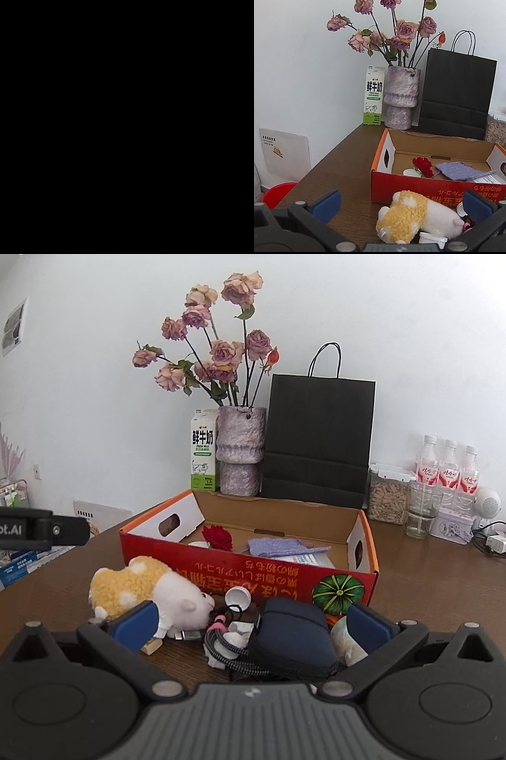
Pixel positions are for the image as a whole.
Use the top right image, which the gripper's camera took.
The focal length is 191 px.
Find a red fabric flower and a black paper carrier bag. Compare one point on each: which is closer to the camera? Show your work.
Red fabric flower: at (422, 165), depth ≈ 41.9 cm
Black paper carrier bag: at (457, 96), depth ≈ 66.1 cm
Comparison: 41.9 < 66.1
Closer to the camera: red fabric flower
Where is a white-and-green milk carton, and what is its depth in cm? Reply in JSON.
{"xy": [373, 96], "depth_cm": 71.8}
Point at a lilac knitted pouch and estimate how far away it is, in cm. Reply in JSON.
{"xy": [457, 170], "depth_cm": 46.9}
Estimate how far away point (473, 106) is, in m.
0.657
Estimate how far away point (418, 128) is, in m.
0.720
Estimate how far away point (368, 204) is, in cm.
34.1
